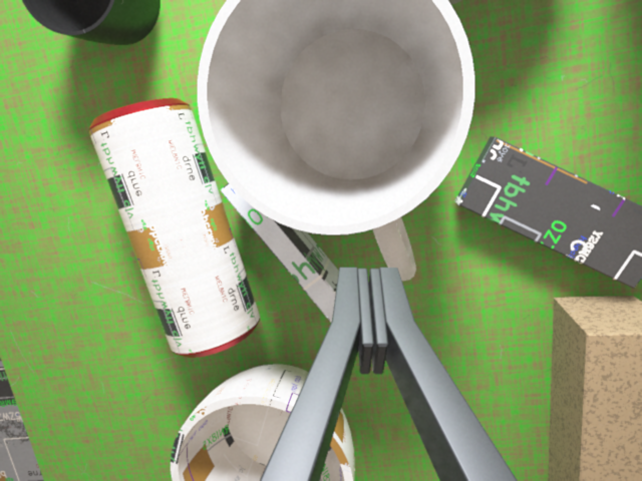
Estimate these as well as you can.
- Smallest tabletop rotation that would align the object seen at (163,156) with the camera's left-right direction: 74°
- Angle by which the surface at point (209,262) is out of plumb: 44°
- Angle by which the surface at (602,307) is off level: 90°
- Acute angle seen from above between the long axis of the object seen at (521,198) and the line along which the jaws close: 25°
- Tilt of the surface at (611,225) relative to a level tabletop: 0°
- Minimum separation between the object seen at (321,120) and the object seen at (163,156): 0.035 metres
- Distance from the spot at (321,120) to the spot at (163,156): 0.086 metres
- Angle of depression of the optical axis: 74°
